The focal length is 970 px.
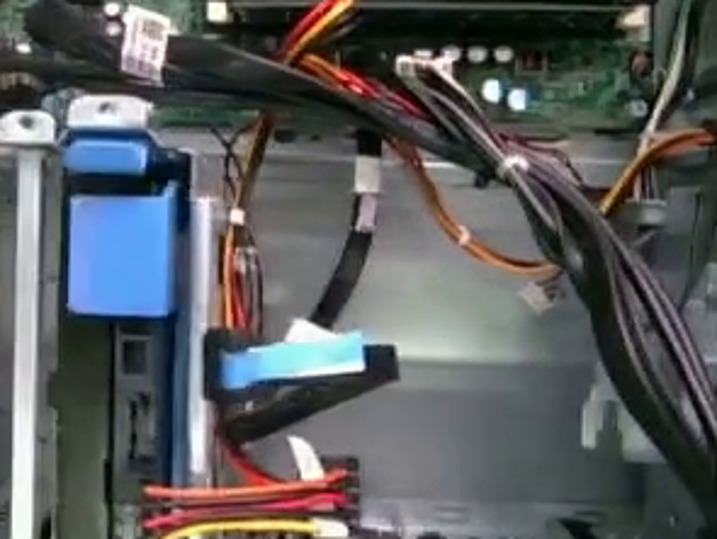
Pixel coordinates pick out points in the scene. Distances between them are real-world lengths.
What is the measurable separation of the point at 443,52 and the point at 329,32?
6.6cm

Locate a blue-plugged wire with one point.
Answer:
(295, 362)

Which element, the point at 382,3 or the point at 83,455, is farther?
the point at 382,3

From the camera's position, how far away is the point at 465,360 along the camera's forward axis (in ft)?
1.221

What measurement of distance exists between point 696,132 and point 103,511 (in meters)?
0.225

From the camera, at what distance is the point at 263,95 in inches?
11.01

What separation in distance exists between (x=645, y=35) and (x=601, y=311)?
0.137m

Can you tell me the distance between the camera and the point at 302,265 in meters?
0.364

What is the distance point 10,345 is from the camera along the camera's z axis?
355 mm

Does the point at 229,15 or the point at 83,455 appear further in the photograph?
the point at 229,15

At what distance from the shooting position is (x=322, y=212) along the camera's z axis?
0.364 meters

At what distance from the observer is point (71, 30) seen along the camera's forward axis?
11.18 inches

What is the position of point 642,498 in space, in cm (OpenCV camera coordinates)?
(10.5, 8.6, 37.8)

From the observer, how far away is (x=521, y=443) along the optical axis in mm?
375

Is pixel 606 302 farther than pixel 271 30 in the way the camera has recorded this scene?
No

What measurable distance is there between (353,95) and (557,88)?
0.101 m

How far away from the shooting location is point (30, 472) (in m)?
0.210

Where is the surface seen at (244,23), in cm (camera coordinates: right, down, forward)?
(-4.0, -8.7, 33.6)

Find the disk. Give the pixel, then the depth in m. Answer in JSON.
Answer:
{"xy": [117, 447], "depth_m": 0.214}
